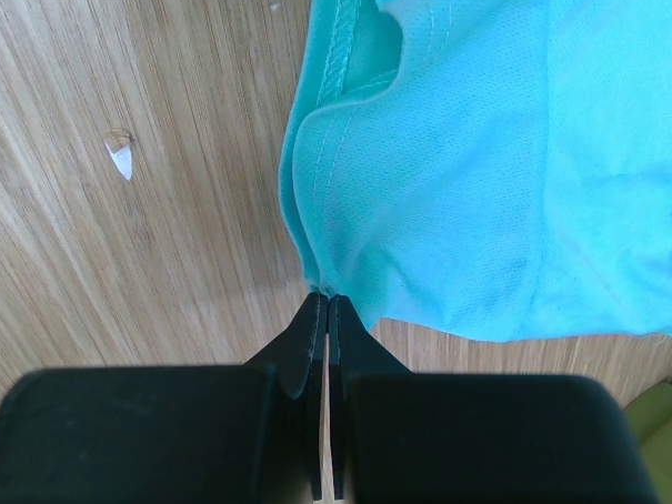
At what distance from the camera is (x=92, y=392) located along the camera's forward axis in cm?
3.4

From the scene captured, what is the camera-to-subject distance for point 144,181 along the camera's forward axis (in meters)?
0.135

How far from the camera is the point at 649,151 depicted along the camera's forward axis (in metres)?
0.187

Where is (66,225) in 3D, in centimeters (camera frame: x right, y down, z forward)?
(-8.4, -0.8, 13.4)

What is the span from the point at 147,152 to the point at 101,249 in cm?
3.6

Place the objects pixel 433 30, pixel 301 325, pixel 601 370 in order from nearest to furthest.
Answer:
1. pixel 301 325
2. pixel 433 30
3. pixel 601 370

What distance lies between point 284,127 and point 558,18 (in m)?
0.099

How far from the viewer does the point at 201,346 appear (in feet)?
0.566

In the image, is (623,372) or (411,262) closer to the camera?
(411,262)

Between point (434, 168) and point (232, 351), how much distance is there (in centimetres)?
10.7

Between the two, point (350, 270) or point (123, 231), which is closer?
point (123, 231)

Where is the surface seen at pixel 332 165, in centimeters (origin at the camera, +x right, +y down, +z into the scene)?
(-0.1, -2.9, 14.6)

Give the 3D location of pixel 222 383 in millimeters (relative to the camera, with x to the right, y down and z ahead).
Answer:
(-9, 10, 34)

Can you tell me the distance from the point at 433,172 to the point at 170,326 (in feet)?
0.370

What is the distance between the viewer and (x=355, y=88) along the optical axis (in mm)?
140

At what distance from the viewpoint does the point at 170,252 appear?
14.9 centimetres

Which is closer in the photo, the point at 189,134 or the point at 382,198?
the point at 189,134

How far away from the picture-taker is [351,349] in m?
0.093

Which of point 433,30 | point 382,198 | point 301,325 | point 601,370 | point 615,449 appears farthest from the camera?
point 601,370

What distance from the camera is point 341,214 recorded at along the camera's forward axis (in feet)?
0.508

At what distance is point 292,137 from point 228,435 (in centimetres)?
12.0

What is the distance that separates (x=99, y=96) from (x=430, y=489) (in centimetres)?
13.0

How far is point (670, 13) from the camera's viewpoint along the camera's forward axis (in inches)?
6.30
